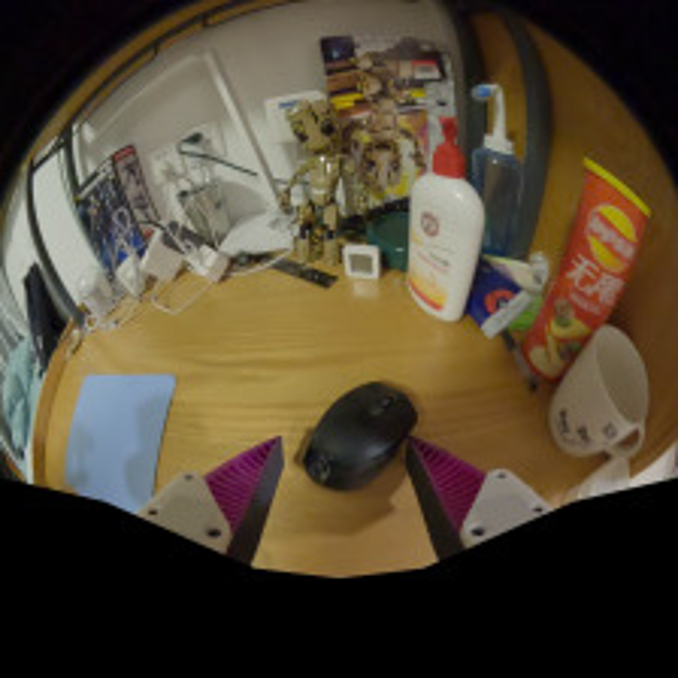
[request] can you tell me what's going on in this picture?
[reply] a gripper with purple-lined fingers is reaching toward a black mouse on a wooden desk, with bottles, a mug, a snack tube, a gold robot figure and some cables around it.
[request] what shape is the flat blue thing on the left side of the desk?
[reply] a rectangle with rounded corners
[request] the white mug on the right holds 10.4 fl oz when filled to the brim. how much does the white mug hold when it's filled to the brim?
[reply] it holds 10.4 fl oz.
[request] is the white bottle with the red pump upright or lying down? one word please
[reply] upright
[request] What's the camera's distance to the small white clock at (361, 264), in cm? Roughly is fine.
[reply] 32 cm
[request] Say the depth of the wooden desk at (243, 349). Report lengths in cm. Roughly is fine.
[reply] 28 cm
